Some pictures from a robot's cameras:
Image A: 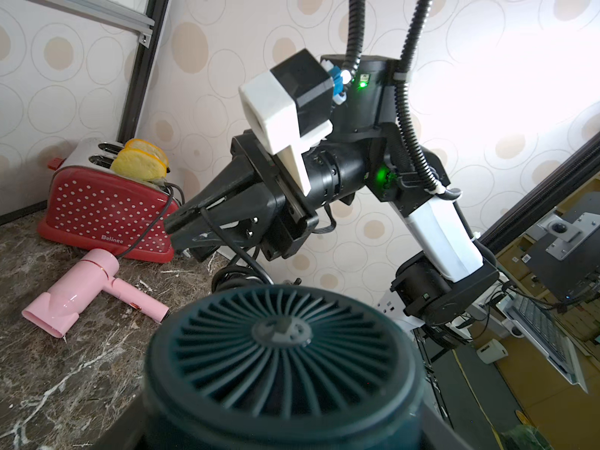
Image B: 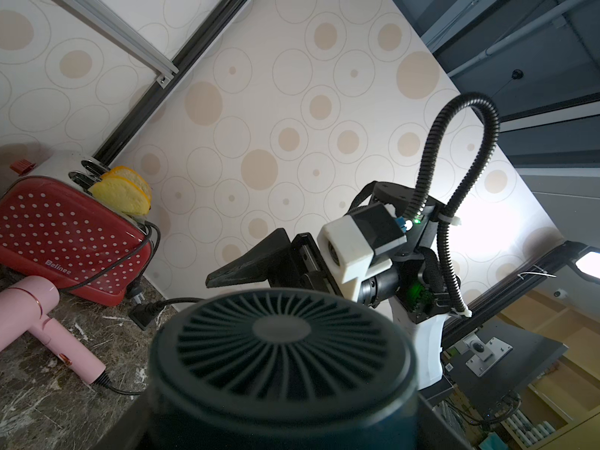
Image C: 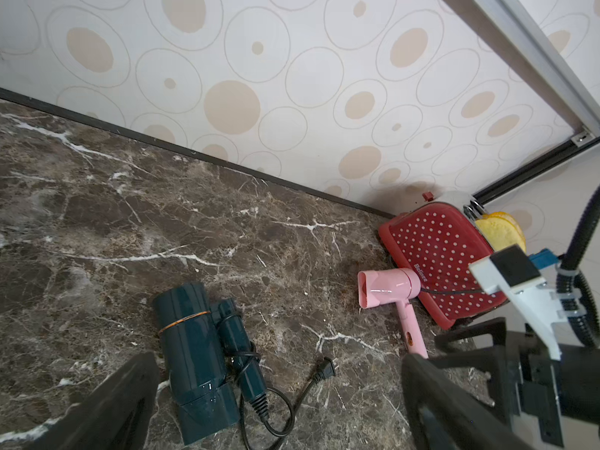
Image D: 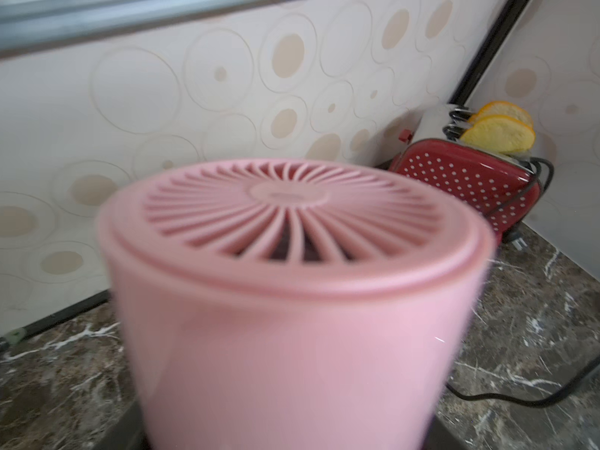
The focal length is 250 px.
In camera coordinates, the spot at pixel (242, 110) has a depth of 0.406 meters.
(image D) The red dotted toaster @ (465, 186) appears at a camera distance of 0.534 meters.
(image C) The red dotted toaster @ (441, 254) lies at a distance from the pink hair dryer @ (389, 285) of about 0.159 meters.
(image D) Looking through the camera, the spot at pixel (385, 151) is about 0.756 meters away.
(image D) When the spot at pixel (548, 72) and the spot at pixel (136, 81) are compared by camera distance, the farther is the spot at pixel (548, 72).
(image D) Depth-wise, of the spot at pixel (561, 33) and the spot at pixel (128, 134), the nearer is the spot at pixel (128, 134).
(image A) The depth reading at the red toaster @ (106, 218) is 0.506 meters.
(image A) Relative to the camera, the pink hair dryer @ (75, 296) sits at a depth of 0.415 meters.
